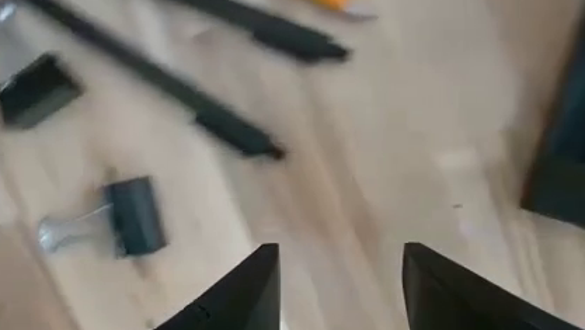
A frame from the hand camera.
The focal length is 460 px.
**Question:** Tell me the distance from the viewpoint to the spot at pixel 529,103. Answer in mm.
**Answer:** About 186 mm.

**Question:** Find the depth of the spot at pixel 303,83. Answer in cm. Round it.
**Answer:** 19 cm or so.

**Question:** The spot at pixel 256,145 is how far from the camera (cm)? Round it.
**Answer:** I'd say 20 cm.

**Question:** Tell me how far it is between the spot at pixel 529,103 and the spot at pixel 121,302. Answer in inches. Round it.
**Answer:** 8 in

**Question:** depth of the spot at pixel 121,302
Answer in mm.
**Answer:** Roughly 205 mm from the viewpoint.

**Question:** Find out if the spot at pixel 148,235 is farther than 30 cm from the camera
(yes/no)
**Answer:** no

